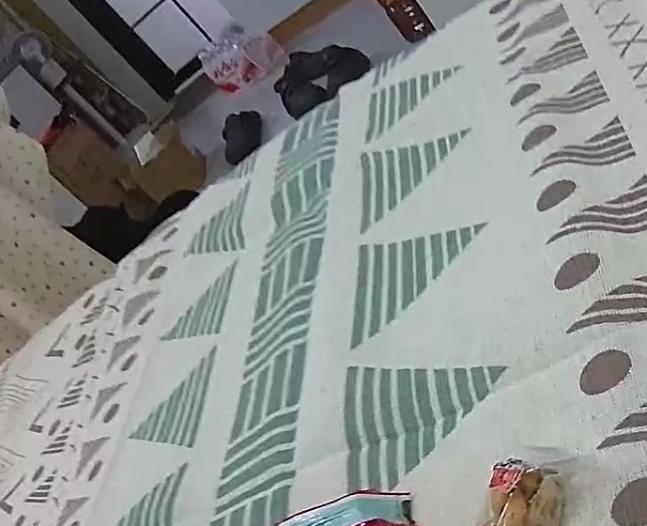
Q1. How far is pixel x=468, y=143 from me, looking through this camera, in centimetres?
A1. 34.3 cm.

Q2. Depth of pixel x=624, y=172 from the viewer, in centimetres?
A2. 25.0 cm.

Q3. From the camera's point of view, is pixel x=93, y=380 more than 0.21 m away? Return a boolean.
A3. True

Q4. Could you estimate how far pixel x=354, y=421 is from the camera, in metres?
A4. 0.263 m.

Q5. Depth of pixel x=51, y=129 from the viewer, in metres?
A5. 2.267 m.

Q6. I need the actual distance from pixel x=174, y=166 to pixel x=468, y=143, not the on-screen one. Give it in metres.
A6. 1.813 m.

